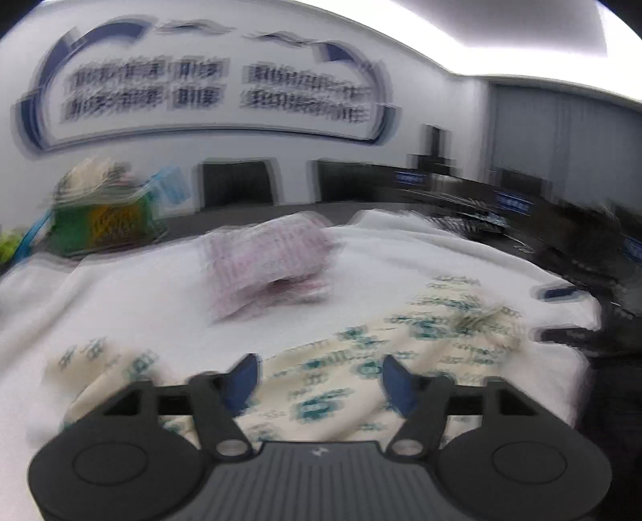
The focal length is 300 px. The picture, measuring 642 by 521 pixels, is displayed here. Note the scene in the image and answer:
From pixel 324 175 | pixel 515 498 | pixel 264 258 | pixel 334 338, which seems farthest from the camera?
pixel 324 175

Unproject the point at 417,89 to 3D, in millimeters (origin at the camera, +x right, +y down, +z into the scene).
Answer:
(1332, -2733, 3199)

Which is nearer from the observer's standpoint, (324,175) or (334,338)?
(334,338)

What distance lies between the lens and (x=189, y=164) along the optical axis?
2257mm

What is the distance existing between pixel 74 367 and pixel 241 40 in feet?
9.754

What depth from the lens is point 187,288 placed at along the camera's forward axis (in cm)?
40.2

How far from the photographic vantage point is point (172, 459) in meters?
0.051

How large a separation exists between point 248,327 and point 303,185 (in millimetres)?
2903

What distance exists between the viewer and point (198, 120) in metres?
2.114

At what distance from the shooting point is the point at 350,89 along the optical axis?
9.001ft

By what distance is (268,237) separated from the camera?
0.393 meters

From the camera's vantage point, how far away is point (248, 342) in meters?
0.305

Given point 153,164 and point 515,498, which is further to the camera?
point 153,164

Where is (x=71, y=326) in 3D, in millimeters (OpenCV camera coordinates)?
(-315, 45, 277)

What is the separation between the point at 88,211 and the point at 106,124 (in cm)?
206.2

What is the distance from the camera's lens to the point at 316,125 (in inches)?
108.47

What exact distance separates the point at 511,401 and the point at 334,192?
178.4 centimetres
